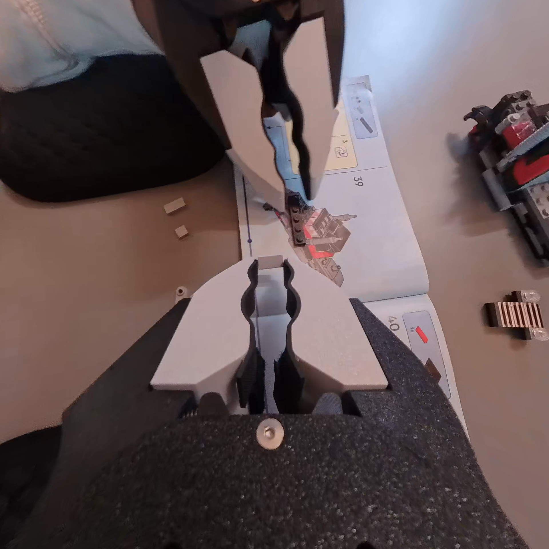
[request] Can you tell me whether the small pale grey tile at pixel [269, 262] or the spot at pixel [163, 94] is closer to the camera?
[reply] The small pale grey tile at pixel [269, 262].
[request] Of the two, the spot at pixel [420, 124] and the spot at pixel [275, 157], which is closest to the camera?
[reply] The spot at pixel [275, 157].
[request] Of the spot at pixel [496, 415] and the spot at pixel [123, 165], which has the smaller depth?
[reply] The spot at pixel [496, 415].
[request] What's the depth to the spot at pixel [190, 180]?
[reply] 18.6 cm.
